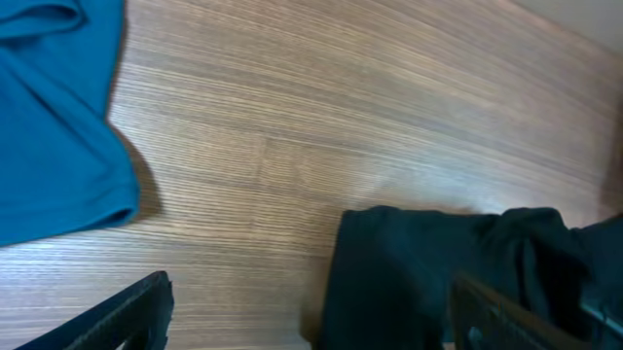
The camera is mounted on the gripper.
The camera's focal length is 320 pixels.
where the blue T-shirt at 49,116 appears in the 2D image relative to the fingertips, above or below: above
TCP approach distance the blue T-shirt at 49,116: 13.9 cm
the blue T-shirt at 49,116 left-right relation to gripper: left
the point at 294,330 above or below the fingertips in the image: below
